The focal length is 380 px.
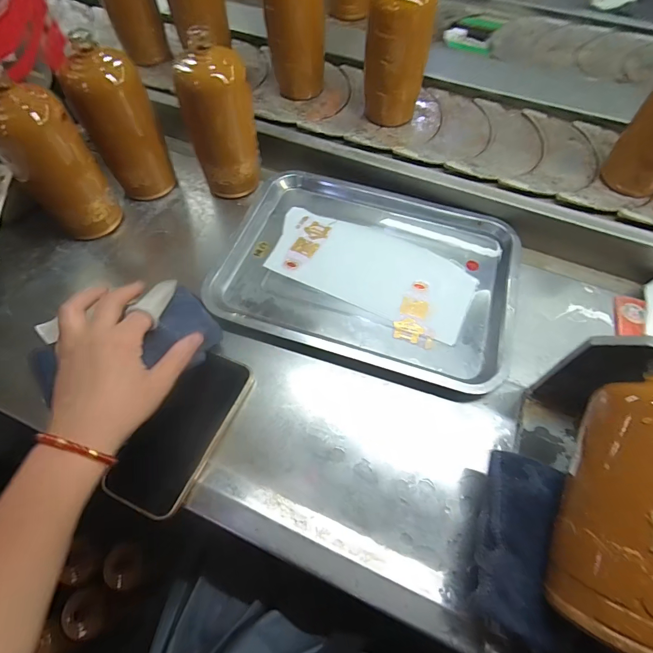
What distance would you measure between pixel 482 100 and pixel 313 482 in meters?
0.616

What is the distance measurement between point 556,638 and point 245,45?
891 mm

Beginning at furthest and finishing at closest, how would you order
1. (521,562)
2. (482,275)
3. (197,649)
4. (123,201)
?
(123,201) > (482,275) > (197,649) > (521,562)

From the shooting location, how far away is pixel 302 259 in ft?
1.620

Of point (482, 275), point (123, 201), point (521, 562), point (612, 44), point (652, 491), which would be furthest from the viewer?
point (612, 44)

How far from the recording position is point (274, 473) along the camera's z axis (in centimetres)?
36.6

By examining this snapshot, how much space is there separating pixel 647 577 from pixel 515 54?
31.33 inches

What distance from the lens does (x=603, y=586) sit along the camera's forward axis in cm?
23.5

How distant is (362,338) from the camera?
43.6 centimetres

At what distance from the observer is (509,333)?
0.428 m

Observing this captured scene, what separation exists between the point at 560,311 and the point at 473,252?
12.4 centimetres

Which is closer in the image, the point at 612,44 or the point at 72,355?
the point at 72,355

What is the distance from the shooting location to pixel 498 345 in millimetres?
422

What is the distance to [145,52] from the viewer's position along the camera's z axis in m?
0.642

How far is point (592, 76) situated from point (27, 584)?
962 millimetres

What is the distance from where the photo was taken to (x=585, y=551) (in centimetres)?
24.8

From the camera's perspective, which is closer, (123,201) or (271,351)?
(271,351)

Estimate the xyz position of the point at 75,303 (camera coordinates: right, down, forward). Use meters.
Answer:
(-0.223, -0.021, 0.340)

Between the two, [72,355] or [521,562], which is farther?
[72,355]

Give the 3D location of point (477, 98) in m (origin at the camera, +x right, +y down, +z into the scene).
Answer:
(0.240, -0.361, 0.609)

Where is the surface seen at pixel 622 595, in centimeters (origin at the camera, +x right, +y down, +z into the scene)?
(17.7, 16.1, 23.0)

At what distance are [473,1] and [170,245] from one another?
0.764 metres

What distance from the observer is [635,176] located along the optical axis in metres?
0.490
